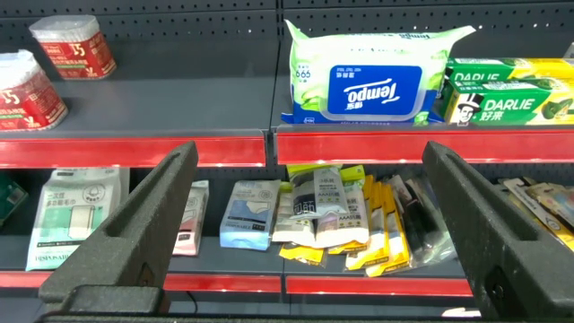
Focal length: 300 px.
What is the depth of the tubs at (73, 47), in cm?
44.2
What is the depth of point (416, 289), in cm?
63.6
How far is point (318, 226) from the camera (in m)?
0.687
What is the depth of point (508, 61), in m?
0.373
